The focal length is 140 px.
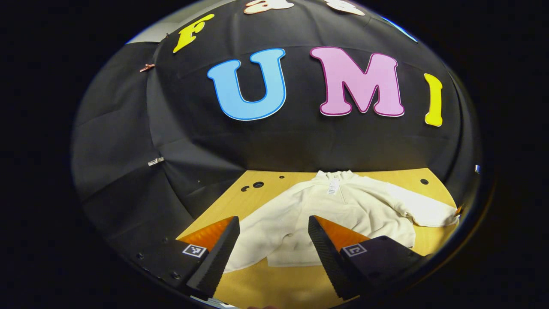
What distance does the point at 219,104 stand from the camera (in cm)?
52.7

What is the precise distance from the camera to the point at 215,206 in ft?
1.69

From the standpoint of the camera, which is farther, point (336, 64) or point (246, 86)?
point (246, 86)

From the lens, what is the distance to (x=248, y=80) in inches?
17.24

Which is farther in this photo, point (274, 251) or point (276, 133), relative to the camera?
point (276, 133)

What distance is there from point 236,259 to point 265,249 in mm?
89

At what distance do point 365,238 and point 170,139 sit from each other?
87.2 cm

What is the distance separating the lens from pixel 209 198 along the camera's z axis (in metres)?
0.74

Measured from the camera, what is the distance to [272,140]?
1.897 ft

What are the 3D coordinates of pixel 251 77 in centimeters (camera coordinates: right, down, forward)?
(-8.8, -34.9, 43.0)

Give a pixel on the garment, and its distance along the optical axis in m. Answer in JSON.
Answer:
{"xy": [339, 210], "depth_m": 0.390}

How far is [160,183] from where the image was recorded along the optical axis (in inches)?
22.20

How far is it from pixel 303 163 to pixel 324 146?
0.14 m

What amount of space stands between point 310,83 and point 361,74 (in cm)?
19.2

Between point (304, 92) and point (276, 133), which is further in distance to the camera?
point (276, 133)

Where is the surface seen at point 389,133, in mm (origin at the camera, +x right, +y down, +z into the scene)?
(453, -112, 391)

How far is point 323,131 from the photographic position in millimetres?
497

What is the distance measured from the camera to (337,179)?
1.838ft
